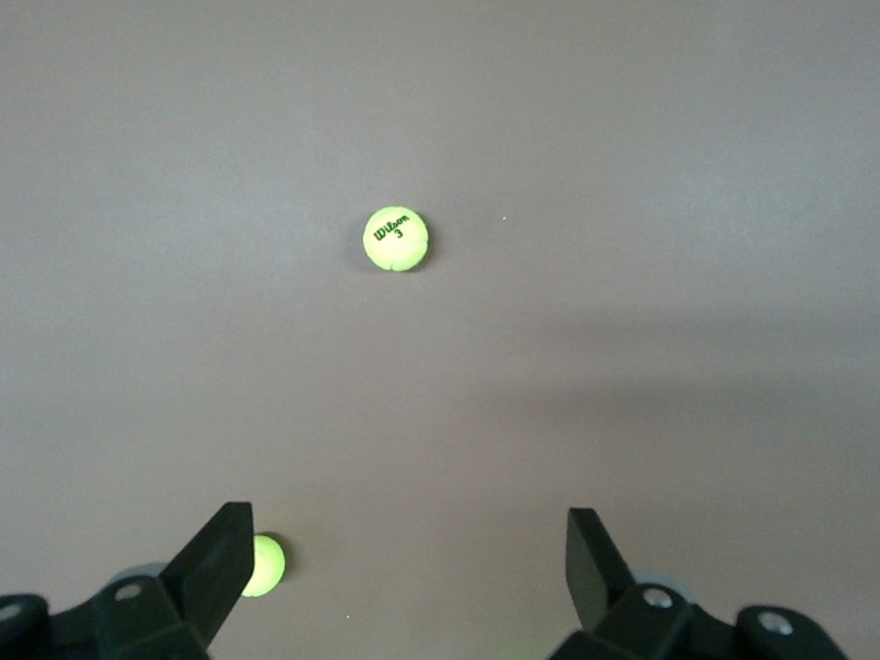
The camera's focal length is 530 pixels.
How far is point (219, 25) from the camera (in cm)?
58.2
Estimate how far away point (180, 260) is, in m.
0.617
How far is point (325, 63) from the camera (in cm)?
58.6
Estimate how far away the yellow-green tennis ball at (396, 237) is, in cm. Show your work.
True span ~ 6.6 cm
Endpoints: (396, 206), (396, 270)
Span in the image = 270 - 206 = 64 px
Distance from the camera = focal length * true span / span in the image = 530 * 6.6 / 64 = 54.7 cm
